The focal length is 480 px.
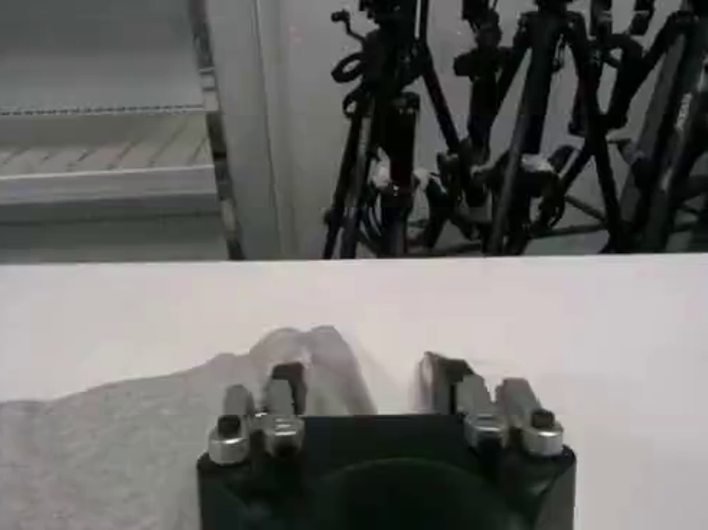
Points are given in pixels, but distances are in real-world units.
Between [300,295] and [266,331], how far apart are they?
0.03 m

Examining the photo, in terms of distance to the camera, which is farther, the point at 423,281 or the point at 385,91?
the point at 385,91

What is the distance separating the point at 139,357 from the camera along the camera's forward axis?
0.22 metres

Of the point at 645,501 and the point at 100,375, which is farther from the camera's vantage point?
the point at 100,375

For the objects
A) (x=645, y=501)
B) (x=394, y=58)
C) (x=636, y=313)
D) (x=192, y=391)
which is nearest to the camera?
(x=645, y=501)

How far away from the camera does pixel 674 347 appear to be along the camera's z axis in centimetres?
21.6

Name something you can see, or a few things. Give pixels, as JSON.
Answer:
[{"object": "bunched sleeve cloth", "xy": [81, 439]}]

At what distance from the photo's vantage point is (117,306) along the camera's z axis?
25.2cm

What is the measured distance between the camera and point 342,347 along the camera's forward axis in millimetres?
218

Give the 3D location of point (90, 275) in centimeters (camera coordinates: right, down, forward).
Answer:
(-15.4, 0.6, 27.9)

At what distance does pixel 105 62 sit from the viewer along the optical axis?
952mm

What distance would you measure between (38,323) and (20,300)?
1.15 inches

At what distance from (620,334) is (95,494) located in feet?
0.75

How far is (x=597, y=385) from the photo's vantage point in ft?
0.65

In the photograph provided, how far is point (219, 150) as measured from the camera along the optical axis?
1.826 ft

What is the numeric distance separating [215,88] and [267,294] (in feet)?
1.17

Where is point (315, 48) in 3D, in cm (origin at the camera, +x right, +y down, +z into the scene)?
(-8.5, -47.5, 105.5)

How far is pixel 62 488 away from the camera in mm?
163
